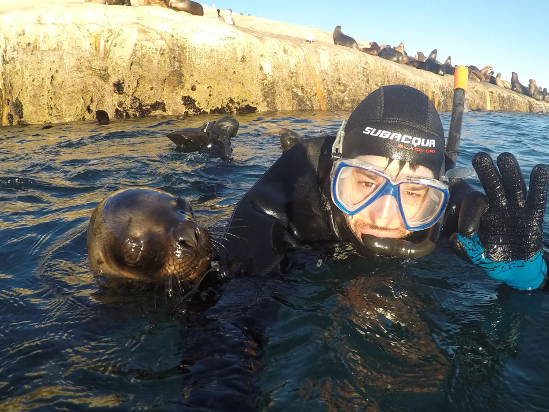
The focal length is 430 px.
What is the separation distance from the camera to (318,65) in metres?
13.8

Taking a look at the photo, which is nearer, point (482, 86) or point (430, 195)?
point (430, 195)

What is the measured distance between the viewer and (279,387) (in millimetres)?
2108

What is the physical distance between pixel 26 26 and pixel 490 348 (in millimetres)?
12110

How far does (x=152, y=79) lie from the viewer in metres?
11.5

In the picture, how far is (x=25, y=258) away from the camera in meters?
3.64

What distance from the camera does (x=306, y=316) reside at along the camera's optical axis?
269cm

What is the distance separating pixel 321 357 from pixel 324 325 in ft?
0.99

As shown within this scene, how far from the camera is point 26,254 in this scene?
12.2 ft

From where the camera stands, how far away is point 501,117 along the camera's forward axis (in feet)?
54.6

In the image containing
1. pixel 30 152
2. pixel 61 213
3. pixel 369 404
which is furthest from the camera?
pixel 30 152

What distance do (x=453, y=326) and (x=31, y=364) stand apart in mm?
2389

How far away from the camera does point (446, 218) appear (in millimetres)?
3591

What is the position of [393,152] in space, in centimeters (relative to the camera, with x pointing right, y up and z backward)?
(84, 38, -295)

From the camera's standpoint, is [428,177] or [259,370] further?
[428,177]

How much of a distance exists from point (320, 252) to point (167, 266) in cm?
132

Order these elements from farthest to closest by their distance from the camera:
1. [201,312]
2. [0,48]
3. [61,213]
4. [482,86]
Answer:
[482,86] > [0,48] > [61,213] > [201,312]

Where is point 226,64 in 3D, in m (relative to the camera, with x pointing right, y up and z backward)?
(-1.34, 4.06, -12.19)

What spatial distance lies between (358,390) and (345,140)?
1879 mm

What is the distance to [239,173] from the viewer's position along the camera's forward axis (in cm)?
663

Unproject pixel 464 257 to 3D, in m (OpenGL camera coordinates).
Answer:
(1.50, -0.40, -3.32)

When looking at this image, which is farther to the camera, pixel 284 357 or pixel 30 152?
pixel 30 152

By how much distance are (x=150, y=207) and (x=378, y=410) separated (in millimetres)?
1640
